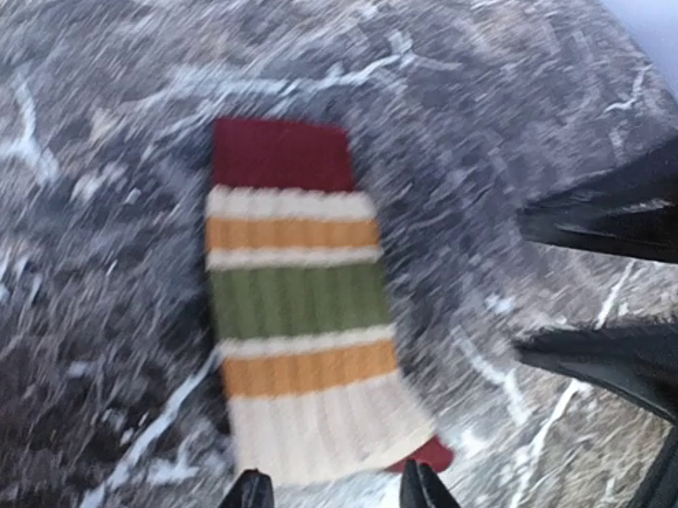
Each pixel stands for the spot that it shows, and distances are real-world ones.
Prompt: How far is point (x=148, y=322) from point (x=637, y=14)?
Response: 25.7 inches

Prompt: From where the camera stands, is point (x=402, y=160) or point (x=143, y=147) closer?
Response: point (x=143, y=147)

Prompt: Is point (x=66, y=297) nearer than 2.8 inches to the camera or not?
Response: no

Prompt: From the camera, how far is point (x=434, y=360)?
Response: 8.9 inches

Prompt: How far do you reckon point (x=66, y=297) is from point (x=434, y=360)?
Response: 6.8 inches

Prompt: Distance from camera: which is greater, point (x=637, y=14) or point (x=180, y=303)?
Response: point (x=637, y=14)

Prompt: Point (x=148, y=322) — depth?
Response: 7.3 inches

